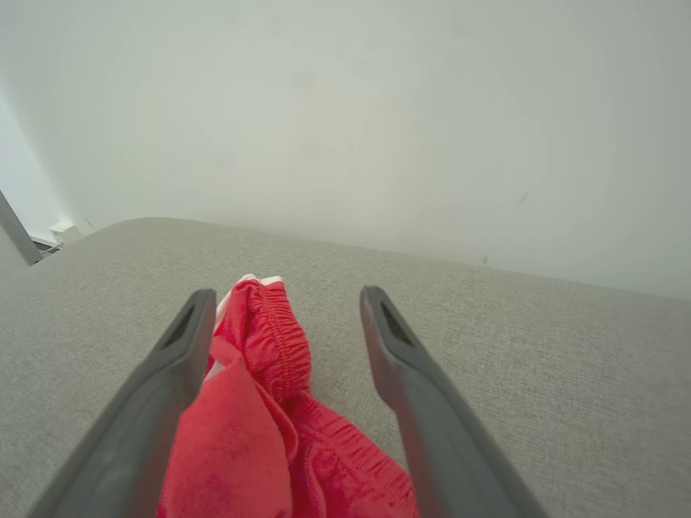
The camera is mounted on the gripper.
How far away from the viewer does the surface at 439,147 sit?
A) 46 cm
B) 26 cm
A)
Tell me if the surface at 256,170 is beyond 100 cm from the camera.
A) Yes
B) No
B)
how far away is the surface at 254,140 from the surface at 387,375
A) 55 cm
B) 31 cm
A)
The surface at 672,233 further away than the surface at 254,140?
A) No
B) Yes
A)
